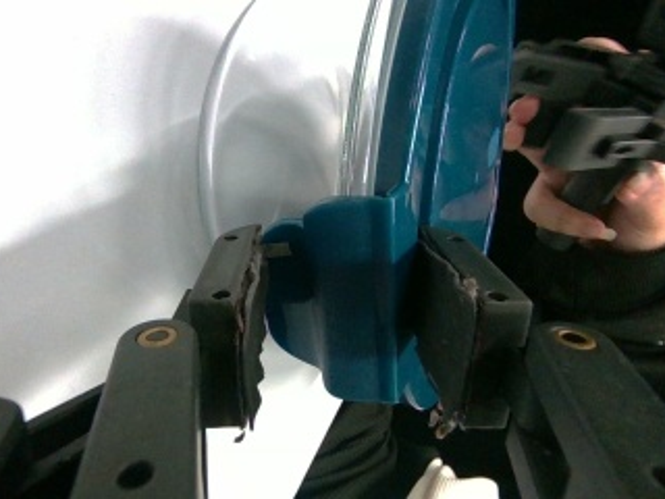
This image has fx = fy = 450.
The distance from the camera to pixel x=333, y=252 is 3.8 inches.
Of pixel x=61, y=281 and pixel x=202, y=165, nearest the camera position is pixel x=61, y=281.
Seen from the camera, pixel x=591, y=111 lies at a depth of 7.2 inches.
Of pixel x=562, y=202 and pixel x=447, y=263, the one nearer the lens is pixel x=447, y=263.
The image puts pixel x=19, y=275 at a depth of 4.1 inches.
